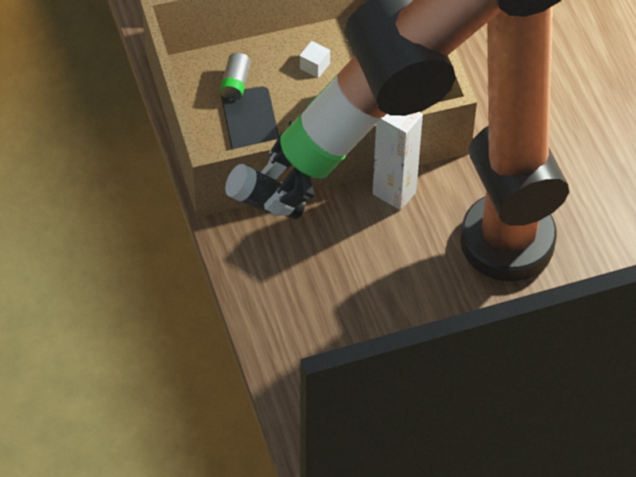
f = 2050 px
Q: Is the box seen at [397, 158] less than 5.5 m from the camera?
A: Yes
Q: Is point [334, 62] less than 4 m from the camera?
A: Yes
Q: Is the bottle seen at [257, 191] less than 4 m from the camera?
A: Yes
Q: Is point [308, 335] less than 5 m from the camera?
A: Yes
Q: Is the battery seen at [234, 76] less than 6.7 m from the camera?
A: Yes
